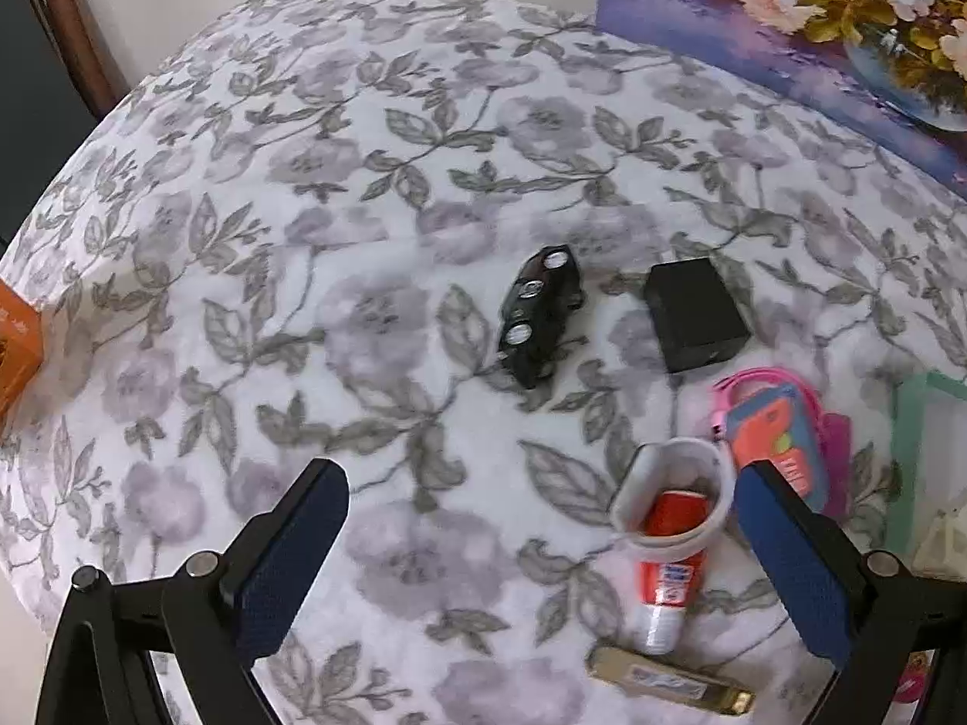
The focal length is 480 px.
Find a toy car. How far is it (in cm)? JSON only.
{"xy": [538, 306], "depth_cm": 22.0}
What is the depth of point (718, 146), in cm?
32.1
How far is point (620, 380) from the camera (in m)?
0.237
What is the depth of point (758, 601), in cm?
18.8
